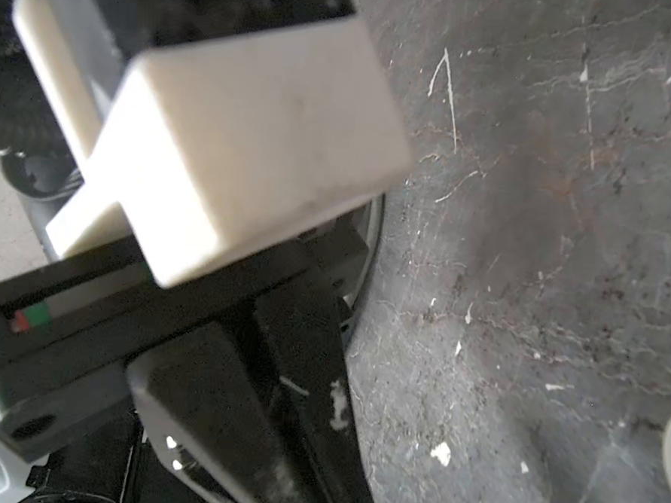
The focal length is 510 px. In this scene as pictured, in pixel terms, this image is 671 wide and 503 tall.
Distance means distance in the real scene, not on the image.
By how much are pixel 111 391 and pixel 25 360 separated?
0.017 metres

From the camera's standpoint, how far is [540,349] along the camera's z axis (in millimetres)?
156

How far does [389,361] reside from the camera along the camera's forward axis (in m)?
0.247

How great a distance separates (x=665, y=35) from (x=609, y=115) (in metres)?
0.026

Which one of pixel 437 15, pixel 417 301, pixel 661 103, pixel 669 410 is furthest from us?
pixel 437 15

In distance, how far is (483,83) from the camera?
8.95 inches

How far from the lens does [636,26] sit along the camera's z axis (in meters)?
0.150

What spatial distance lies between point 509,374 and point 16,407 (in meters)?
0.134

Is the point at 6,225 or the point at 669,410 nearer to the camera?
the point at 669,410

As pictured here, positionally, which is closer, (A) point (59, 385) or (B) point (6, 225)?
(A) point (59, 385)

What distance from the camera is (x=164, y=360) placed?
118 millimetres

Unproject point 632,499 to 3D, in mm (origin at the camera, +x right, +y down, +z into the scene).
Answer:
(75, 59, 115)

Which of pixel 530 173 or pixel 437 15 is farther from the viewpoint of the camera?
pixel 437 15

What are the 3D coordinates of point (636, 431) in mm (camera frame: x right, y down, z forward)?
(77, 44, 118)

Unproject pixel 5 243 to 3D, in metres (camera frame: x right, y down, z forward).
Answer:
(-0.385, -0.008, 0.685)

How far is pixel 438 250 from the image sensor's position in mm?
229

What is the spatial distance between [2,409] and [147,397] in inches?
0.98

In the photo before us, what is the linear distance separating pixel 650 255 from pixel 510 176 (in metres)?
0.074

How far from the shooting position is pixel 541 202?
0.172 metres

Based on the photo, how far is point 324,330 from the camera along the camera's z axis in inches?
5.18

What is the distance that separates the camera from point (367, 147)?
0.063 metres

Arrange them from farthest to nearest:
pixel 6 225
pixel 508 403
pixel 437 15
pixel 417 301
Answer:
pixel 6 225, pixel 437 15, pixel 417 301, pixel 508 403

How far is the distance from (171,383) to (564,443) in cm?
10.7
